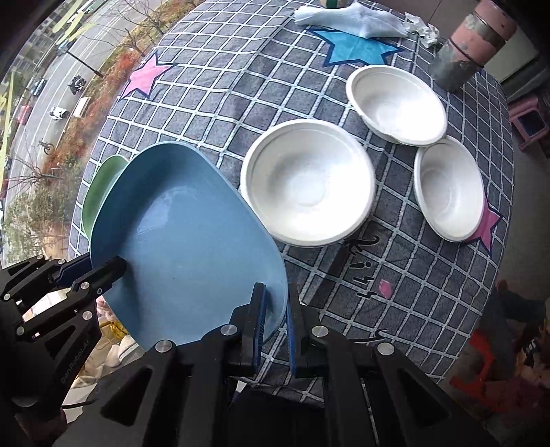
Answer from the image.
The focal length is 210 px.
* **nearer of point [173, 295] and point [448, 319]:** point [173, 295]
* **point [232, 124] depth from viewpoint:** 232mm
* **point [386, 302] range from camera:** 229mm
